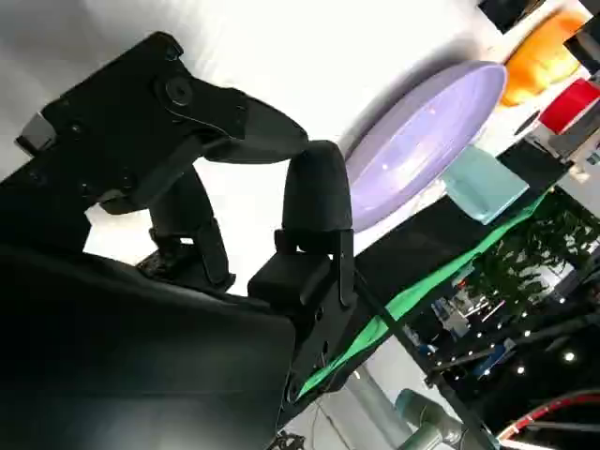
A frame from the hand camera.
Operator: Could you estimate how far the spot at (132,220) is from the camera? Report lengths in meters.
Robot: The camera is 0.193 meters from the spot at (132,220).
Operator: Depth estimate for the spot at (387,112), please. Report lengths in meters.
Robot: Around 0.272 meters.
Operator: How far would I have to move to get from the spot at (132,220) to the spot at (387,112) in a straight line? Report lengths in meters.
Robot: Around 0.191 meters.
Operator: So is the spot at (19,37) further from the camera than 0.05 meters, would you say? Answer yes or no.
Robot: yes
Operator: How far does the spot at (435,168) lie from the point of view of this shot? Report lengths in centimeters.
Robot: 41.3 centimeters.
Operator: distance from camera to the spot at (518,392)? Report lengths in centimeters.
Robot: About 497.5 centimeters.
